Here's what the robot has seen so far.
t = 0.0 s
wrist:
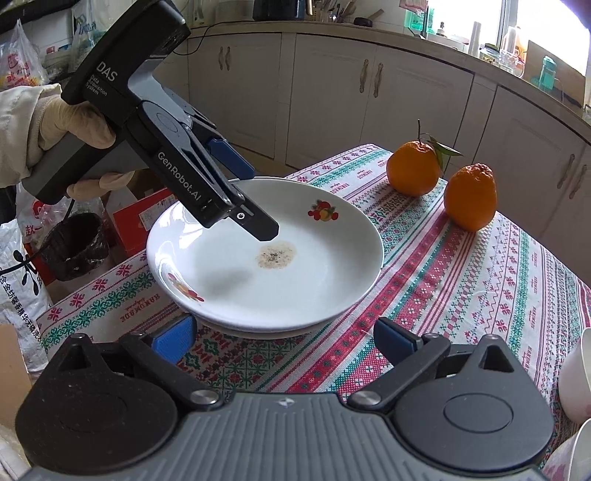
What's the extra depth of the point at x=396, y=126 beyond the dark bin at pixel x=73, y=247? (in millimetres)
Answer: 154 millimeters
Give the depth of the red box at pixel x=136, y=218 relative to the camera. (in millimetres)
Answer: 680 millimeters
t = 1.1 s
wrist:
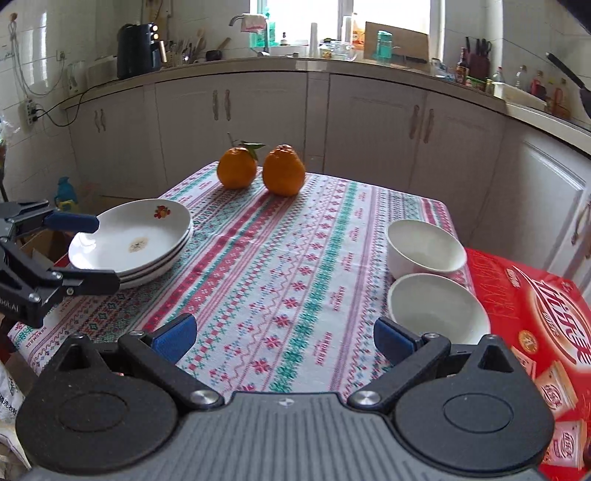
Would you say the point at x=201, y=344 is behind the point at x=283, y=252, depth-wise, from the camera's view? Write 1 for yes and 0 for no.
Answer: 0
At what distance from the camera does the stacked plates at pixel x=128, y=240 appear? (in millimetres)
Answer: 350 millimeters
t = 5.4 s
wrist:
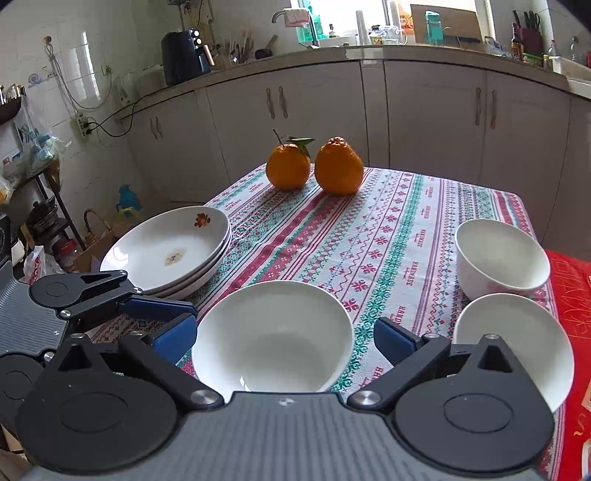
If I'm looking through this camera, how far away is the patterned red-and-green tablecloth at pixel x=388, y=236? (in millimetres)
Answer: 335 millimeters
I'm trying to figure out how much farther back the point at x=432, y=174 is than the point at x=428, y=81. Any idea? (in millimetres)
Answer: 211 millimeters
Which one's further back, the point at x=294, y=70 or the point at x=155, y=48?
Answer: the point at x=155, y=48
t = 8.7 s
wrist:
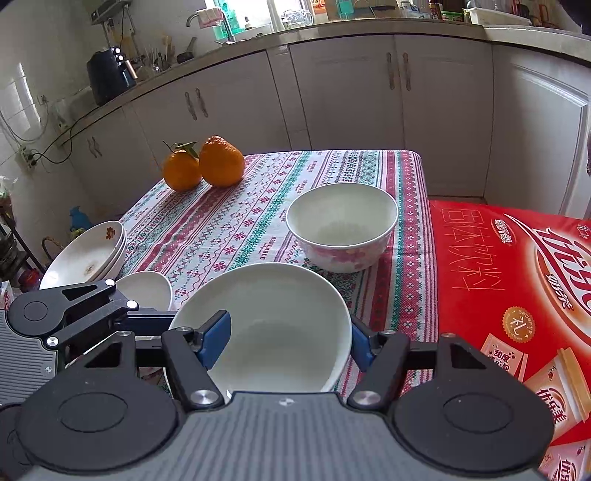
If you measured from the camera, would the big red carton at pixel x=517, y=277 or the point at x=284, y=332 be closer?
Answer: the point at x=284, y=332
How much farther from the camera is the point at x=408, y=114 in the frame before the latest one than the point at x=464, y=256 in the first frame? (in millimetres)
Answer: 556 millimeters
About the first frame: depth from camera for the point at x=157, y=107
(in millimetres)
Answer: 140 millimeters
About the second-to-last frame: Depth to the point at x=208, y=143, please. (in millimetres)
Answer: 1331 millimeters
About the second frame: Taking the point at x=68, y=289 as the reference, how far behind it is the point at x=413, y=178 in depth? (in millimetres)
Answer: 910 millimeters
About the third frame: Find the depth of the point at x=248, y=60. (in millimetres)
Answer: 1359 millimeters
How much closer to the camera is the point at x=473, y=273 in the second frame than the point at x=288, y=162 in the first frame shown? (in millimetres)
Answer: 1001 millimeters
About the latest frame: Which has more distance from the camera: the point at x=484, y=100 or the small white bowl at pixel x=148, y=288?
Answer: the point at x=484, y=100
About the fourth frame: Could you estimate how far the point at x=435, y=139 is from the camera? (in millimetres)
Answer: 883 millimeters
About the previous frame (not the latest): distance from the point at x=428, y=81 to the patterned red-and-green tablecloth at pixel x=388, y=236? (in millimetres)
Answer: 788 millimeters
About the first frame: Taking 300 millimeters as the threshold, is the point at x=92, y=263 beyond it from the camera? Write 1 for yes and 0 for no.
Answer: 1
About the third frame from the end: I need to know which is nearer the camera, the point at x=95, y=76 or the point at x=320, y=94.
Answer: the point at x=320, y=94
